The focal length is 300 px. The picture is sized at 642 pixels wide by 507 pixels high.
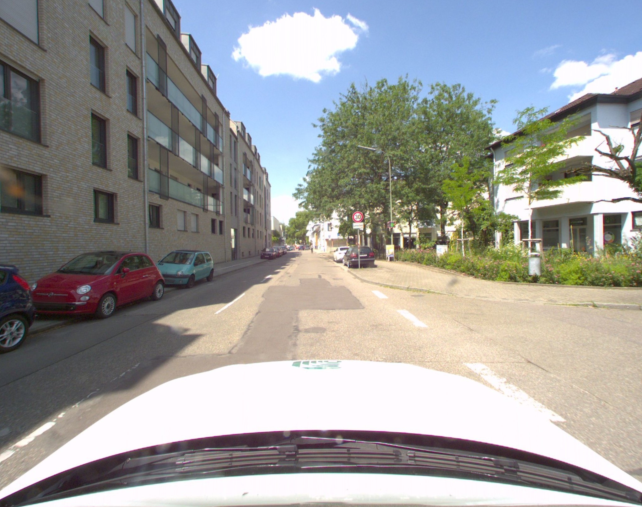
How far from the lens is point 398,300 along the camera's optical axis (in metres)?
8.31

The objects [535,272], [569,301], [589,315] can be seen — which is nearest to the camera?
[589,315]

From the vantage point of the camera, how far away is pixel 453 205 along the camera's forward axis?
20177 mm

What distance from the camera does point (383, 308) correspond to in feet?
24.1

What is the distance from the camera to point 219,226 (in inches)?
1029

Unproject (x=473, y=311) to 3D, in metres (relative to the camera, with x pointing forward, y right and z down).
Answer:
(6.94, 3.39, 1.27)

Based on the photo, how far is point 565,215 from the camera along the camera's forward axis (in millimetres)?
21029

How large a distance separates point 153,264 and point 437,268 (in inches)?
537

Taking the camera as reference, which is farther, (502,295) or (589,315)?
(502,295)

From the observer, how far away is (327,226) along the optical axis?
63139 mm

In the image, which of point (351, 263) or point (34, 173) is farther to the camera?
point (351, 263)

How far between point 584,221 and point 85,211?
113 ft

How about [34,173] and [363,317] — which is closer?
[363,317]

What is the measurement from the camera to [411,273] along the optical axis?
14558 millimetres

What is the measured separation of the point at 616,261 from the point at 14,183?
1930cm

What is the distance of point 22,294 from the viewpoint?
480 centimetres

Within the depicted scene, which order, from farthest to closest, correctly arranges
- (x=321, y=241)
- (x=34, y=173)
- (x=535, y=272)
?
(x=321, y=241) → (x=535, y=272) → (x=34, y=173)

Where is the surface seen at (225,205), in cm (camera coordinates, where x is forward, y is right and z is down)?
(2773, -886, -441)

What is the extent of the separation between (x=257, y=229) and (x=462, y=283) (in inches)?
1422

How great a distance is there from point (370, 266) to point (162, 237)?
1172 cm

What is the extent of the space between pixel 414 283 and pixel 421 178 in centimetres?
1686

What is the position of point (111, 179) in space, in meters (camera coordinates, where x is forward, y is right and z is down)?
(12.02, -8.49, -2.96)

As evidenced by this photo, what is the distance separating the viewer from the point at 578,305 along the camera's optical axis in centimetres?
744
